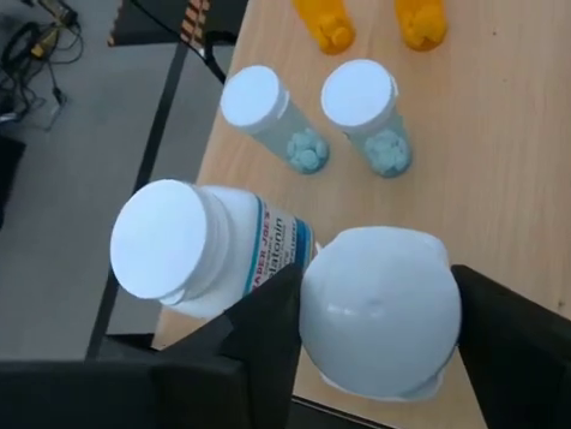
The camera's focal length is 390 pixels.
Which edge should a side-to-side scan start from, right or left, if the white-capped bottle at <360, 91> is meant to come ahead of the white bottle at <203, 240>?
=> right
Would a rightward sideways sweep of the gripper, in the camera's view, be the direction that could clip the white cap at <254, 96>?
=> no
If this photo were turned upside down, would the white-capped bottle at <360, 91> show up to the right or left of the white cap at <254, 96>?
=> left
If the image is revealed gradually from the bottom up, which of the white cap at <254, 96> or the white bottle at <203, 240> appears first?
=> the white bottle
